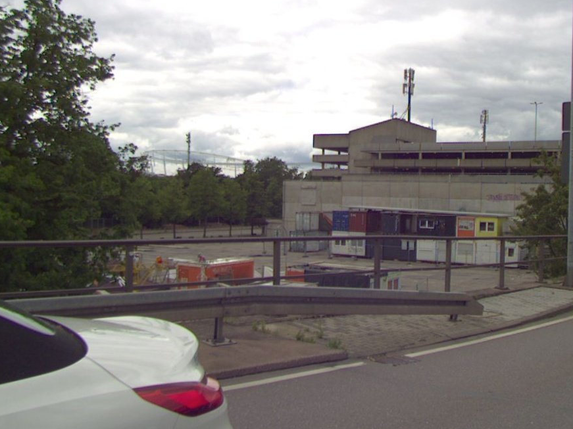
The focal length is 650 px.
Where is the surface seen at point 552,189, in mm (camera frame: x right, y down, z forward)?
(13847, -1261, 33544)

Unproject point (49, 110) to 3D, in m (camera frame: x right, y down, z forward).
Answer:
(-7.14, -3.05, 19.95)

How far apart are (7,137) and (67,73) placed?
8.52 feet

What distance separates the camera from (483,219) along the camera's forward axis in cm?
7606

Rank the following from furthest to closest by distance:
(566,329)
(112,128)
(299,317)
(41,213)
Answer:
(112,128), (41,213), (566,329), (299,317)

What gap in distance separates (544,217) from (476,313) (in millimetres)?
23497

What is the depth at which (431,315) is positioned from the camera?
30.9ft

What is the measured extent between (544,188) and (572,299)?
832 inches

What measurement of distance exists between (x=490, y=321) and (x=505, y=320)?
29 centimetres

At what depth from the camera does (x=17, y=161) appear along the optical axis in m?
16.6

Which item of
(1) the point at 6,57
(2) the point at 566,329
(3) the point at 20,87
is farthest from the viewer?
(1) the point at 6,57

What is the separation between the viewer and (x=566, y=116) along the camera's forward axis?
13735mm

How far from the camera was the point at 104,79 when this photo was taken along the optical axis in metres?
20.1

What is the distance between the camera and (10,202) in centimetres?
1528

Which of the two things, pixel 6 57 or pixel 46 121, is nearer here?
pixel 6 57

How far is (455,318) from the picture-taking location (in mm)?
9221

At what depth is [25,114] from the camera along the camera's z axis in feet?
65.3

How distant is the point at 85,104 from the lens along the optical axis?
1810cm

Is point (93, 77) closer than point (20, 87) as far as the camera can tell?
No

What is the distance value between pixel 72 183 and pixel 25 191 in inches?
44.1

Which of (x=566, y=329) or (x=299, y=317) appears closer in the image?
(x=299, y=317)

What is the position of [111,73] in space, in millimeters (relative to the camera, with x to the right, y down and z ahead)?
(-4756, -3707, 17991)

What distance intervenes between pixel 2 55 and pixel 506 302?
13.7 m
